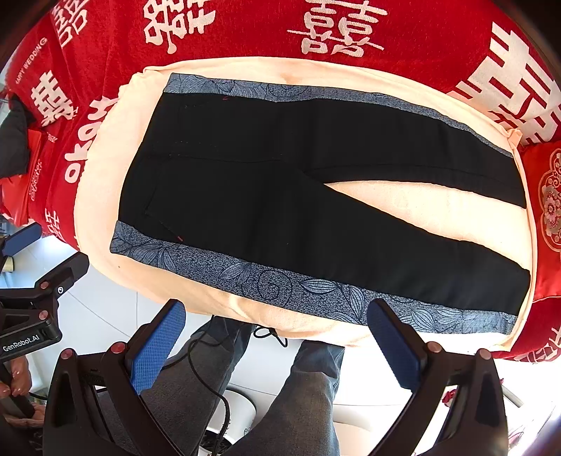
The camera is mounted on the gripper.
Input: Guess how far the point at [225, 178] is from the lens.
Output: 32.2 cm
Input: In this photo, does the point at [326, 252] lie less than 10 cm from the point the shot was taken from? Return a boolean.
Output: false
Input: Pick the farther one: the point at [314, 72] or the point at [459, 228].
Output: the point at [314, 72]
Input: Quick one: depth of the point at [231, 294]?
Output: 34.3 cm
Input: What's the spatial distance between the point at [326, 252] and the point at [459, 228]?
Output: 24.7 cm
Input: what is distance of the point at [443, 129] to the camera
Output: 26.9 cm
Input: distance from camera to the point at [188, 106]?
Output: 33.7 cm
